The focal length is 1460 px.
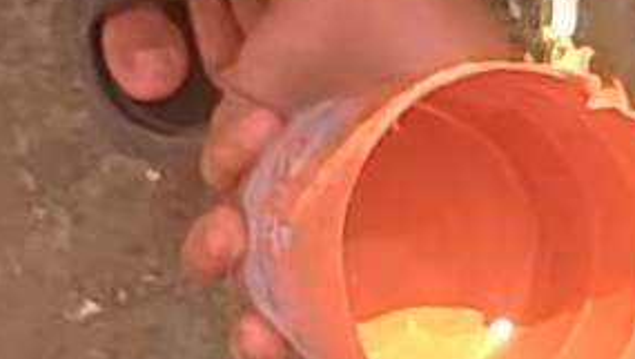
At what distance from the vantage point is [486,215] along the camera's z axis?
1.370 ft

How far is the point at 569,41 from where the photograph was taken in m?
0.594

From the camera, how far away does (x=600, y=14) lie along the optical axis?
584 millimetres

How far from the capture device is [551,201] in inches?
15.96

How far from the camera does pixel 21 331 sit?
55.4 cm

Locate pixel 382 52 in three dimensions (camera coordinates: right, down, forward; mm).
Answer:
(20, -39, 452)

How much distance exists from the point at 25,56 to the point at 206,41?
0.269 ft

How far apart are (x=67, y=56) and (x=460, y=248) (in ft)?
0.740

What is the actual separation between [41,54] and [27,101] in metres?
0.020

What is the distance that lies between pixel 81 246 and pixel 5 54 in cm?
8.4

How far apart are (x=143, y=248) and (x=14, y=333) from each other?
59 mm

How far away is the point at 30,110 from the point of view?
0.574 m

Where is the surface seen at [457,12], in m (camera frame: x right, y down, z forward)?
(0.043, -0.051, 0.455)

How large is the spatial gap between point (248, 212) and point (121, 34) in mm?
158

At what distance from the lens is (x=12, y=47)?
0.578 metres

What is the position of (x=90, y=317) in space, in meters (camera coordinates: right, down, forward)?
(-0.087, 0.053, 0.558)

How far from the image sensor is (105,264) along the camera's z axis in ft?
1.847

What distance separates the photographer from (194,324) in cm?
56.1
